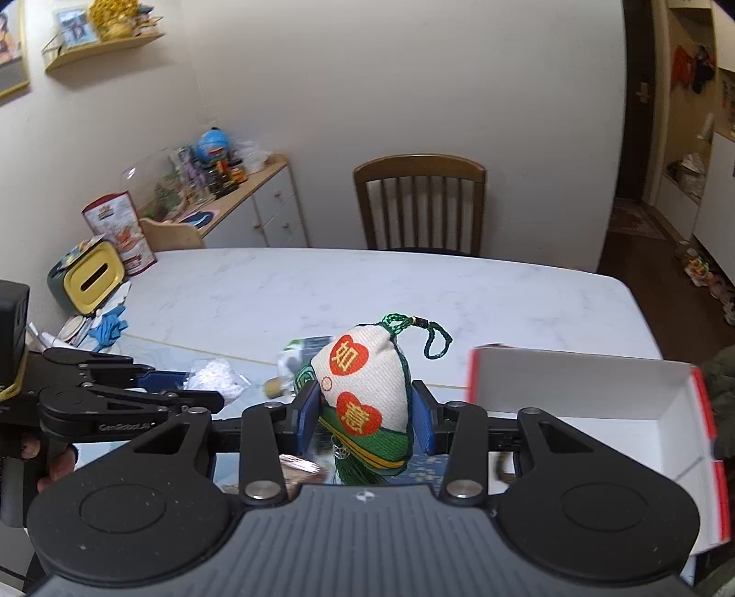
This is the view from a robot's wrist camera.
**Question:** Which one's further back, the spot at pixel (251, 447) or the spot at pixel (290, 315)?
**Answer:** The spot at pixel (290, 315)

**Question:** How far off is the spot at pixel (223, 237) from whoever took this picture? No need to be exact.
**Answer:** Approximately 36 inches

**Question:** how far between the spot at pixel (81, 301) and the spot at pixel (377, 228)
No need to be exact.
**Answer:** Approximately 40 inches

**Question:** What is the depth value of the spot at pixel (285, 249)? No need to be exact.
**Answer:** Approximately 29 inches

**Question:** Tell me by how much the spot at pixel (377, 228) is farther from the camera than the spot at pixel (222, 326). No need to be exact.
**Answer:** Approximately 28 inches

**Question:** Distance of the spot at pixel (222, 326) relative to the spot at pixel (290, 315)? No need to be exact.
**Answer:** Approximately 5 inches

**Question:** Roughly how far is the spot at pixel (223, 237) from the spot at pixel (285, 249) in the actual scene? No need to be exact.
**Answer:** Approximately 12 inches

